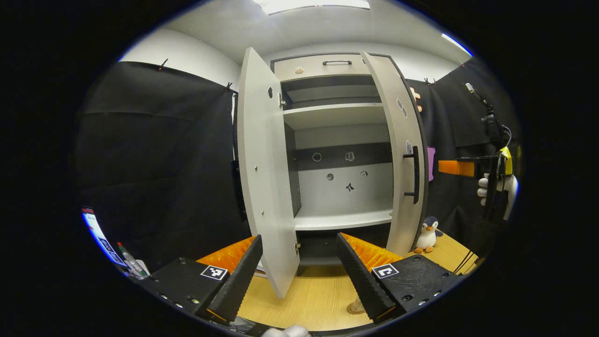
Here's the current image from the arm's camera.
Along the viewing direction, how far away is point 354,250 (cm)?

10.5 centimeters

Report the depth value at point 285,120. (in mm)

533 millimeters

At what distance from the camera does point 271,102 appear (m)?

0.368 meters

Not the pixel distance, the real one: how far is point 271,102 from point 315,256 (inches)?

25.3 inches

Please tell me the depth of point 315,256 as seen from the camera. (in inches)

20.2 inches

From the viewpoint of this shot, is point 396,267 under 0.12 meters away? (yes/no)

Yes

